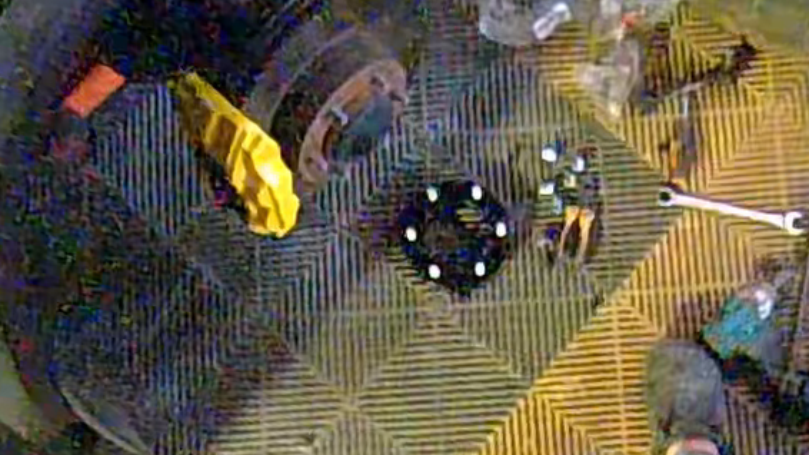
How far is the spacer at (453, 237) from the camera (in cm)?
143.8
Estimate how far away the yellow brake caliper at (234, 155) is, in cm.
106.7
